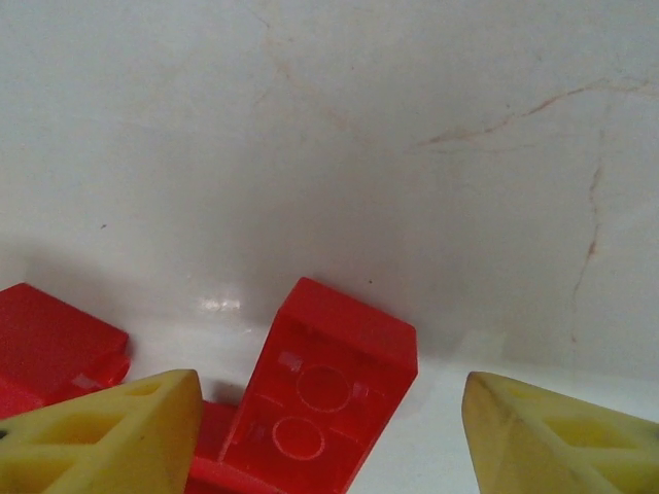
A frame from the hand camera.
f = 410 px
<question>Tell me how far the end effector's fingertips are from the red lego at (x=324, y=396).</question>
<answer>4 mm</answer>
